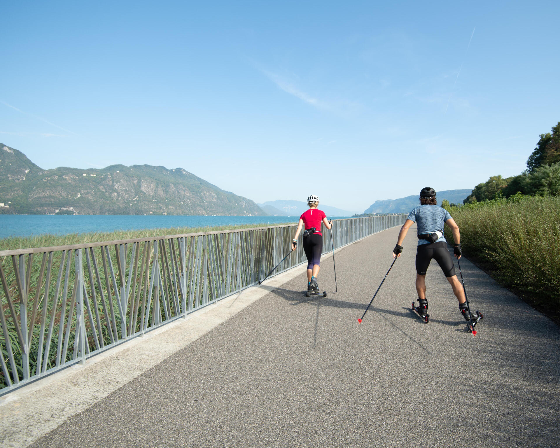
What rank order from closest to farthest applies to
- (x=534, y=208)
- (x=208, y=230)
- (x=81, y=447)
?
(x=81, y=447) < (x=534, y=208) < (x=208, y=230)

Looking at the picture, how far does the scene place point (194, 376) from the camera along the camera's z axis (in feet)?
10.8

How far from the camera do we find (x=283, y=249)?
32.0 feet

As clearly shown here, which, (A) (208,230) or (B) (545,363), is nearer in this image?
(B) (545,363)

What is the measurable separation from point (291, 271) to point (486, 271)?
18.9ft

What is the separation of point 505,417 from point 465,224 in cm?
1404

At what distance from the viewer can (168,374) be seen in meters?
3.36

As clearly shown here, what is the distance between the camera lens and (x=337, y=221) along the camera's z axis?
16.3m

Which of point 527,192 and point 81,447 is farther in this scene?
point 527,192

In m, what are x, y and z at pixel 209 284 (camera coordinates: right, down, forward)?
(-1.27, 1.10, 6.20)

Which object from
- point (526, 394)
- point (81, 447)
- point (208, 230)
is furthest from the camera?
point (208, 230)

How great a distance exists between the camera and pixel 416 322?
515 cm

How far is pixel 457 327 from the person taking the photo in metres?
4.89

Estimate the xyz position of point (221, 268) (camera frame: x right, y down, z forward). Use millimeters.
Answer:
(-1097, 825, 6430)

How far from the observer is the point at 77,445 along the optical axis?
2.27m

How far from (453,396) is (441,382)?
0.86 ft

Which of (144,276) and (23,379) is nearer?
(23,379)

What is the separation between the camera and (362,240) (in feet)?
73.3

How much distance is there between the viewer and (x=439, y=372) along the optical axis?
3.41 metres

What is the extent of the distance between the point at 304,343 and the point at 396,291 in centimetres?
379

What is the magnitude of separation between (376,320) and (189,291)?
10.3ft

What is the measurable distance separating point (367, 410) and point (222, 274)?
419 cm

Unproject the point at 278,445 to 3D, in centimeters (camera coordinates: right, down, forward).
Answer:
(-1, 146, 228)
